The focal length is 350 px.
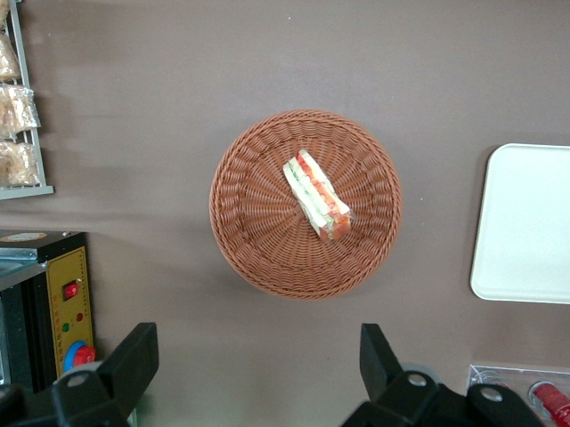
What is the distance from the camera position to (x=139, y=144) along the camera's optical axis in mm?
571

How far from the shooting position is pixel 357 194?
56.6 cm

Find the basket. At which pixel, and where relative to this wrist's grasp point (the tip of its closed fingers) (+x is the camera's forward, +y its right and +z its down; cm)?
[248, 231], offset (41.5, -5.2, -3.0)

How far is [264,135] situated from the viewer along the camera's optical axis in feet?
1.748

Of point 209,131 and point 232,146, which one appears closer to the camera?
point 232,146

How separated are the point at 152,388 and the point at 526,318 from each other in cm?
69.1

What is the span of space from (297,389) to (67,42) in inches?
27.92

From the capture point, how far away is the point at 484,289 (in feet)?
1.950

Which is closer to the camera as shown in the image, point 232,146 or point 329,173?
point 232,146

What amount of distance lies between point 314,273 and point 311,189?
0.165 metres

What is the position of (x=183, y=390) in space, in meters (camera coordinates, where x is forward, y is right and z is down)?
(0.643, -0.194, 0.324)

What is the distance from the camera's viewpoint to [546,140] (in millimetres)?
555

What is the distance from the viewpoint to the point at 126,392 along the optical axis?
0.394 ft

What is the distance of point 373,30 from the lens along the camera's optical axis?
1.757 feet

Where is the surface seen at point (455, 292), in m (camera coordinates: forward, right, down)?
(0.601, 0.294, 0.130)

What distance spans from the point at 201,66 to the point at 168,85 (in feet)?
0.204

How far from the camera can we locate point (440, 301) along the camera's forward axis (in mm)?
604

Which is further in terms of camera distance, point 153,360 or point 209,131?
point 209,131
